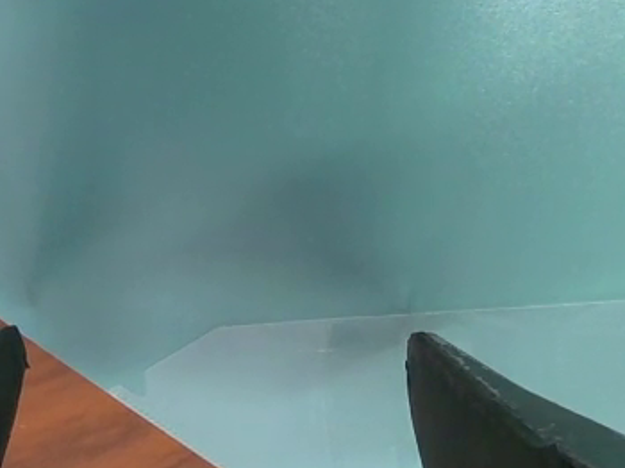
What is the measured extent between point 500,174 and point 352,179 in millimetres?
28

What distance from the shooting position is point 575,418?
3.92 inches

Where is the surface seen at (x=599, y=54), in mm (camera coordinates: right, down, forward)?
(49, -31, 123)

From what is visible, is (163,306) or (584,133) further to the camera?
(163,306)

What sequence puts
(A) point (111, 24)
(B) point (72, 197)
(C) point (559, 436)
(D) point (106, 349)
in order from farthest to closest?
(D) point (106, 349)
(B) point (72, 197)
(A) point (111, 24)
(C) point (559, 436)

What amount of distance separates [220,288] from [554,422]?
0.08 meters

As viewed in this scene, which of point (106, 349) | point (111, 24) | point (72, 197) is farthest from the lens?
point (106, 349)

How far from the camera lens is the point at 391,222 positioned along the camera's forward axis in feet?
0.47

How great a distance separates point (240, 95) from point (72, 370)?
0.285 ft

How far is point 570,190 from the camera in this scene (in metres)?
0.14

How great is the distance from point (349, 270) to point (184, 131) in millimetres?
47

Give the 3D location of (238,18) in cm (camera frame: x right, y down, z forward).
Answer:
(-1.3, -3.7, 11.7)

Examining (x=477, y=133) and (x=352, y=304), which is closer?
(x=477, y=133)

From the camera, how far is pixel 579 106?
129mm

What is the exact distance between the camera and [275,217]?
0.14 meters

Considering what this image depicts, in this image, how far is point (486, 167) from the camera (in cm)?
13.6

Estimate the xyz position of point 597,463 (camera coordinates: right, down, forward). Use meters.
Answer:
(0.032, 0.026, 0.082)

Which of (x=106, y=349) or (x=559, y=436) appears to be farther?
(x=106, y=349)

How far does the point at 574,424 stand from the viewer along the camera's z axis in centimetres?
9.7

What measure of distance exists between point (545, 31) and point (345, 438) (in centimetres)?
11.4

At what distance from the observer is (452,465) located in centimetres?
11.9

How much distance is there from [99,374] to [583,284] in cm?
11.5

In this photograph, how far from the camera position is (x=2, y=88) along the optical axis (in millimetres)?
123
